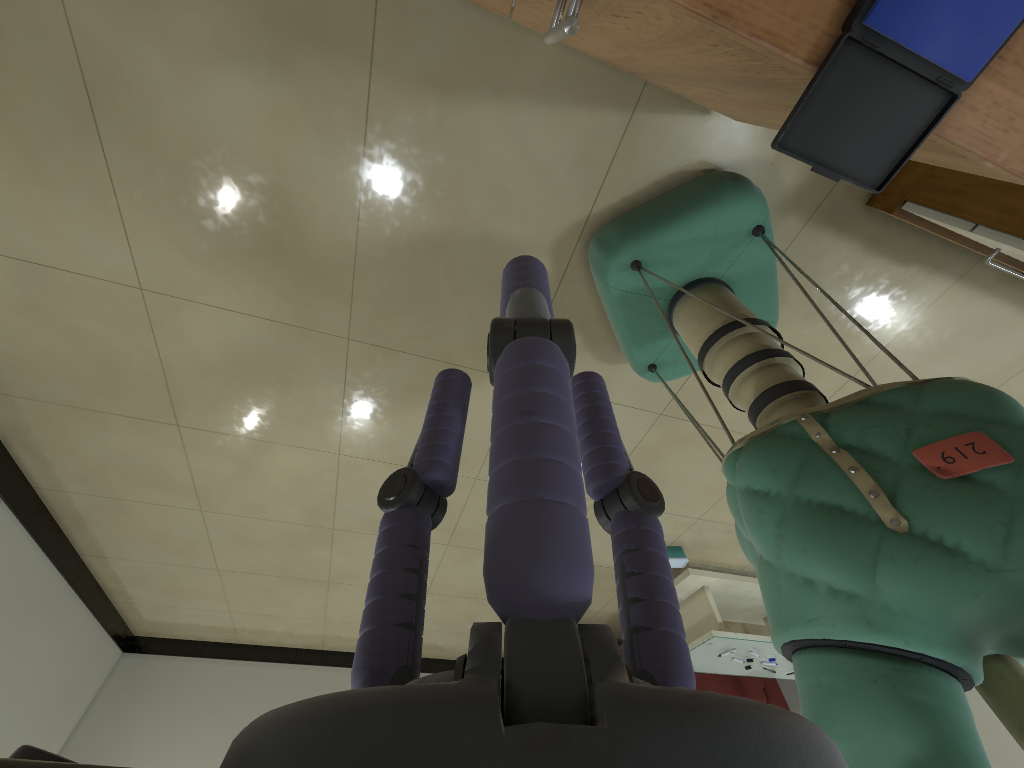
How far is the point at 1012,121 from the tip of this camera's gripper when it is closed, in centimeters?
47.0

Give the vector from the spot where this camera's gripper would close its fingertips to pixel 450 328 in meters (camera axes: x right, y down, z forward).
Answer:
(-0.210, -0.183, 1.195)

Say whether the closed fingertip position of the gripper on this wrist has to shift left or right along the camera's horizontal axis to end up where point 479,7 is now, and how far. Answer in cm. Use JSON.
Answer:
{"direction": "left", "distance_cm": 7.2}

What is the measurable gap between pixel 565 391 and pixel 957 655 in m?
0.596

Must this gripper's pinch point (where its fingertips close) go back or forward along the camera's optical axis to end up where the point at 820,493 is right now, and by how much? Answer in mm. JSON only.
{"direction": "forward", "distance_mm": 340}

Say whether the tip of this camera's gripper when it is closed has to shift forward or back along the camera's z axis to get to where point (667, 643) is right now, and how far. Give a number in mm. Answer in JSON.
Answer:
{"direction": "back", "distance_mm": 50}

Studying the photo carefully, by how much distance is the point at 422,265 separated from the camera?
46.72 inches

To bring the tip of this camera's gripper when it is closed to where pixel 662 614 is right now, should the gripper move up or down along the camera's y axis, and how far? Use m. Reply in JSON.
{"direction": "down", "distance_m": 0.054}

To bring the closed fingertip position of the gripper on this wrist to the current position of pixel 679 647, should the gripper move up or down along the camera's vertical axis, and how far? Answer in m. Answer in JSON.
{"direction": "down", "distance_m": 0.058}

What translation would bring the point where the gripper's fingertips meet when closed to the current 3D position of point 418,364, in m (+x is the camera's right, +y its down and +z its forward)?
(-0.339, -0.066, 1.284)

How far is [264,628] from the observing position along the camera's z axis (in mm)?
2834

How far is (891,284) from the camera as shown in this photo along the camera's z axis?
1.270 m

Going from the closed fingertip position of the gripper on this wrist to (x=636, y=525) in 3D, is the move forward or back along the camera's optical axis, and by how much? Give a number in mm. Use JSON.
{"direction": "back", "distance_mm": 28}

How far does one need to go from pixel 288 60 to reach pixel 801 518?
1.292m

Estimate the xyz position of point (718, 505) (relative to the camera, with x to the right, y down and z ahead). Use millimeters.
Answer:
(1062, 625, 2025)

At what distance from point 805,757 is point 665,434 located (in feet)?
5.807

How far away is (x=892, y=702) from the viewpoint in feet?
1.248

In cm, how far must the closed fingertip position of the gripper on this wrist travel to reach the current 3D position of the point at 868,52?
36.2

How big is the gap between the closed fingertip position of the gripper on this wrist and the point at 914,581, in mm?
513

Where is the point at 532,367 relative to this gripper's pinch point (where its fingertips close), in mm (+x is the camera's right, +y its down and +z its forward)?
(0, 1, -67)
